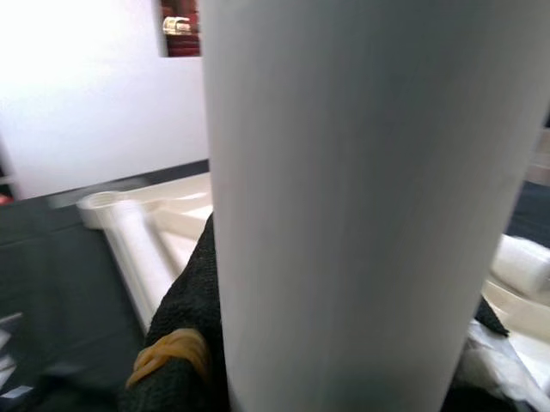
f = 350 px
Is point (49, 317) nearer the camera than the leg located at (360, 207) is? Reply YES or NO.
Answer:
NO
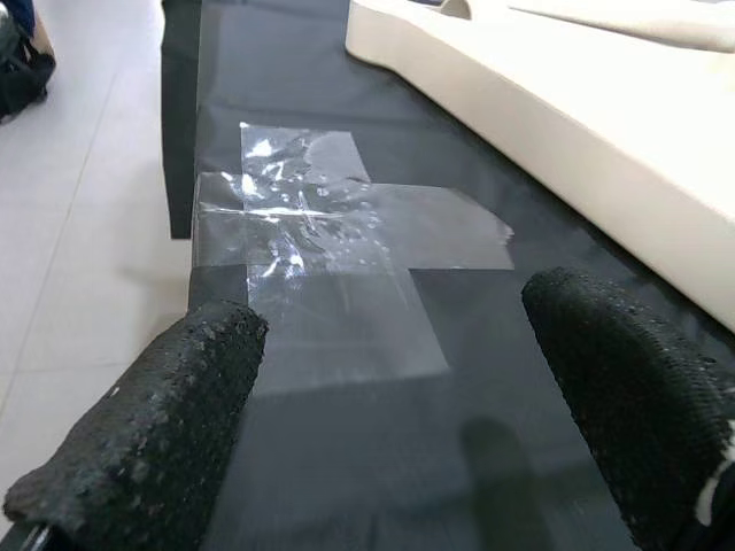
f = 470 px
Is point (572, 311) nearer the camera than point (487, 480) is? Reply YES or NO.
Answer:
YES
